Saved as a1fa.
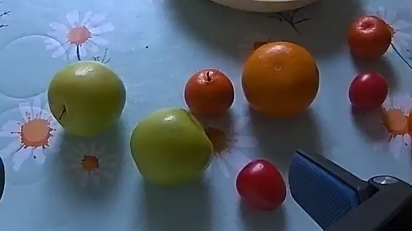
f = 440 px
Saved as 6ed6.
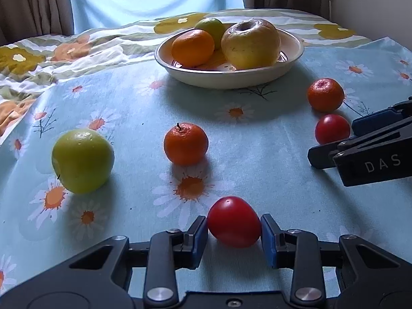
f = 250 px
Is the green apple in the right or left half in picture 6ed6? left
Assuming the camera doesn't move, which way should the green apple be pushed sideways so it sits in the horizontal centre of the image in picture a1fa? right
